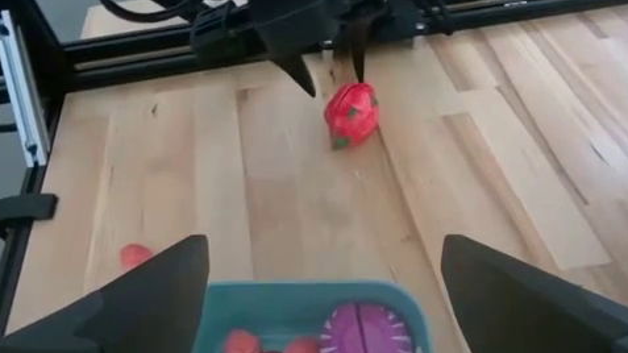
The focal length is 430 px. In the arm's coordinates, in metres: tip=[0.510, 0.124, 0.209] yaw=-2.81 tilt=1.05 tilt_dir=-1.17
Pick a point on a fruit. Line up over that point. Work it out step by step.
Fruit: at (350, 113)
Going straight down, the gripper lands: below the image
Gap right in the image ≈ 0.020 m
Gap up in the image ≈ 0.232 m
Image right, in the arm's axes = (cos(yaw), sin(yaw)) = (cos(-2.81), sin(-2.81)) = (-0.946, -0.326)
Image up, in the arm's axes = (-sin(yaw), cos(yaw)) = (0.326, -0.946)
Move = gap right * image right + gap up * image up = 0.020 * (-0.946, -0.326) + 0.232 * (0.326, -0.946) = (0.057, -0.226) m
New position = tip + move = (0.510, 0.124) + (0.057, -0.226) = (0.567, -0.102) m
Distance to move = sqrt(0.057^2 + (-0.226)^2) = 0.233 m
Lined up to begin with (within 0.02 m)? 0.233 >= 0.02, so no
